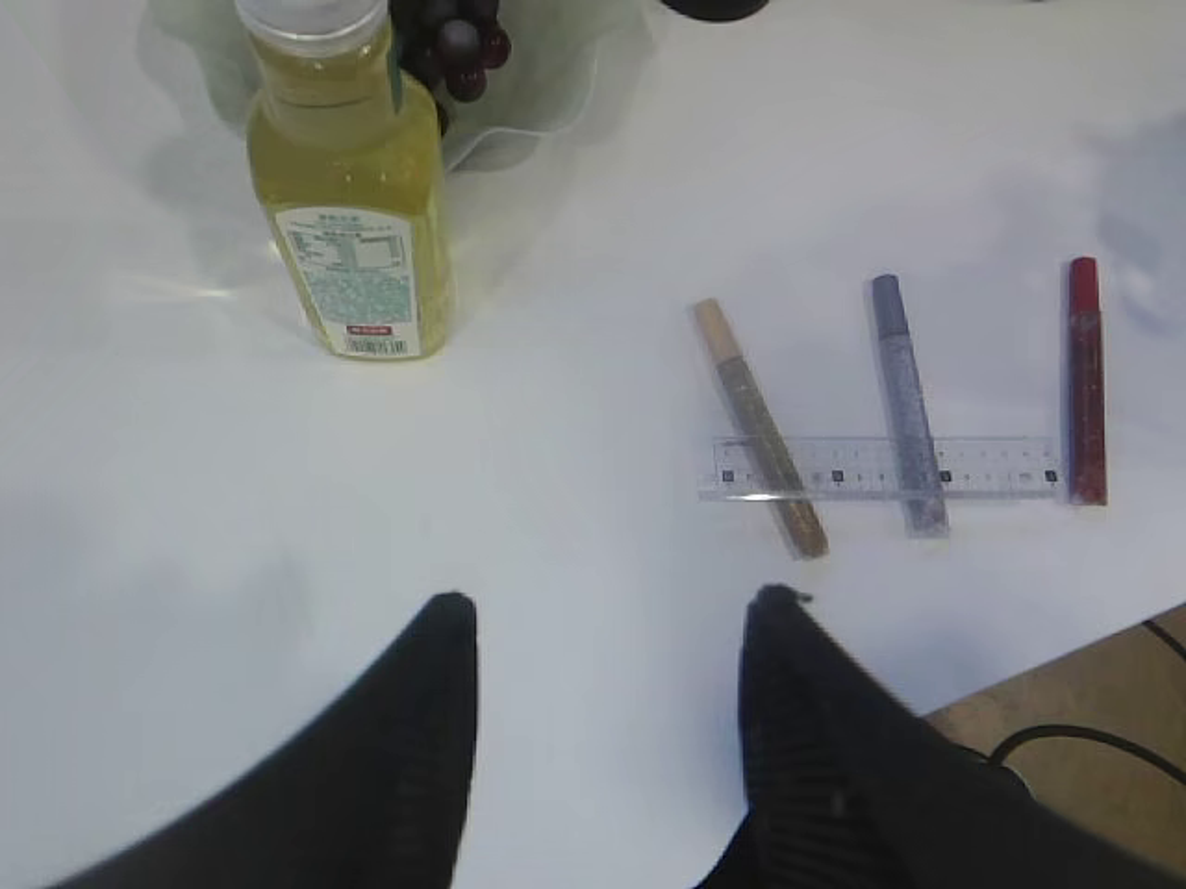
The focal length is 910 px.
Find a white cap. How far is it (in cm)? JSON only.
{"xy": [319, 28], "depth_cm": 24.0}
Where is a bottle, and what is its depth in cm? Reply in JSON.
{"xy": [343, 137], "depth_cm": 27.9}
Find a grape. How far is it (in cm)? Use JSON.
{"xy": [467, 82], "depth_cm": 41.6}
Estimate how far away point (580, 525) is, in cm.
39.7
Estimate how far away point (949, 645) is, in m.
0.397
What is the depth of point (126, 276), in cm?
41.5
